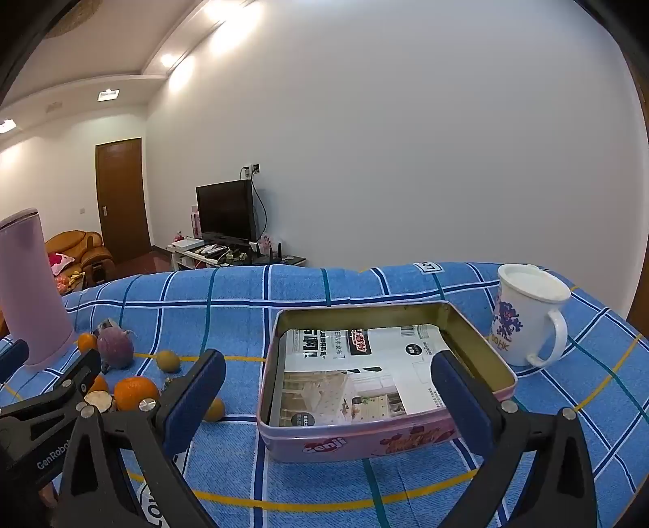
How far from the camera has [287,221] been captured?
163.9 centimetres

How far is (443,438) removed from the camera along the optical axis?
0.491ft

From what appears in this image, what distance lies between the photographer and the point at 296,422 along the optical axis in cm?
18.1

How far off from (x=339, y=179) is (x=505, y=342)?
128.7 cm

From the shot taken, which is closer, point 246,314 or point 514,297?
point 514,297

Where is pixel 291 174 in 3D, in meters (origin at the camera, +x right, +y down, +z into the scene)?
(-0.235, -0.686, 1.499)

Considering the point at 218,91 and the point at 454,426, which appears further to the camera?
the point at 218,91

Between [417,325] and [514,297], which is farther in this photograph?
[417,325]

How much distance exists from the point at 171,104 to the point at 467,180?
3.480 m

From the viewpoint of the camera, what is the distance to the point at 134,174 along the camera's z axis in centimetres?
296.1

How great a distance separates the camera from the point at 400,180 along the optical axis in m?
1.143

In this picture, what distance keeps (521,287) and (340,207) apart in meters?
1.269

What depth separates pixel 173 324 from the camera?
28.3 centimetres

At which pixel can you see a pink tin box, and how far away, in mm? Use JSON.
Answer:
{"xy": [365, 441], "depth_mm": 139}

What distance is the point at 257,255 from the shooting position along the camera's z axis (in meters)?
1.554

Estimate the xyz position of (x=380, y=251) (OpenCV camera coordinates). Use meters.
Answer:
(0.289, -0.156, 1.339)

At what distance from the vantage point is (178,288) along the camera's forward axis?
309 millimetres

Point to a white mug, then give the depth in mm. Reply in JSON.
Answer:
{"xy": [527, 317], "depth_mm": 195}

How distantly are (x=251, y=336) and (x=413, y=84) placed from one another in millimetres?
1320
